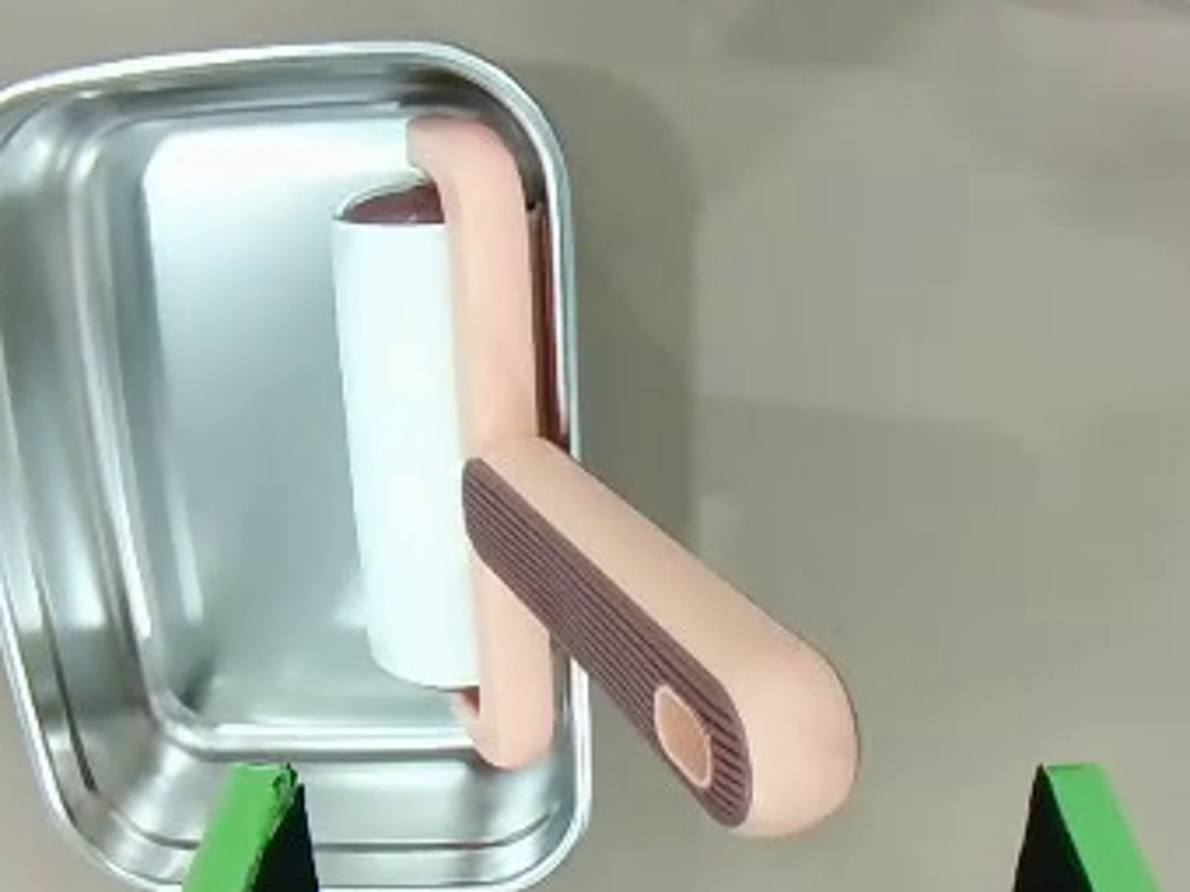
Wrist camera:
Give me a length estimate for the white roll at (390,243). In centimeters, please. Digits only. 10.6
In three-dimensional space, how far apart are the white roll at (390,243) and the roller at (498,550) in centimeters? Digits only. 6.4
